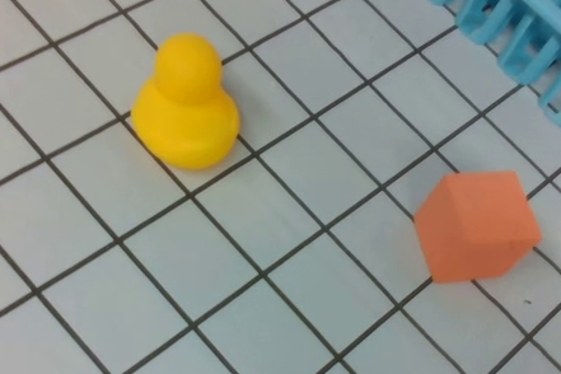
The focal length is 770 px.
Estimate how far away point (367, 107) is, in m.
0.398
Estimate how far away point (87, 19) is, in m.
0.379
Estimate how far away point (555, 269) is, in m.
0.379
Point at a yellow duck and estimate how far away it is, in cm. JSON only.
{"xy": [186, 103], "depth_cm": 33.6}
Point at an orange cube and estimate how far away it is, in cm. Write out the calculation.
Pixel: (477, 225)
Opposite edges: (420, 245), (530, 205)
Apparent size = √((530 − 420)² + (245 − 205)²) = 117 px
True size ≈ 5.1 cm
Distance = focal length × true size ÷ apparent size = 770 × 5.1 ÷ 117 = 33.6 cm
